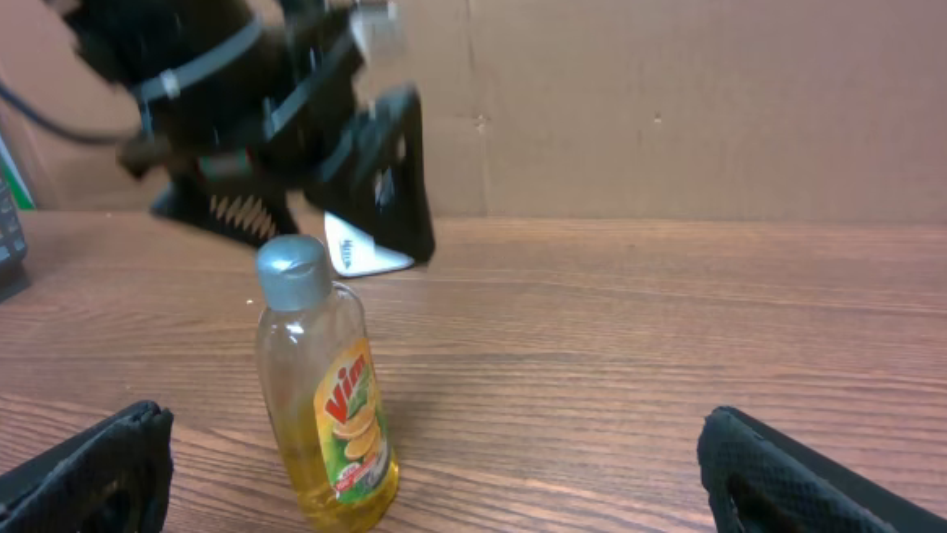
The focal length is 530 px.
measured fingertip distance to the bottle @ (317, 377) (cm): 15.8
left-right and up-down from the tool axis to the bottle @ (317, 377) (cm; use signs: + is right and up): (-6.0, -8.6)
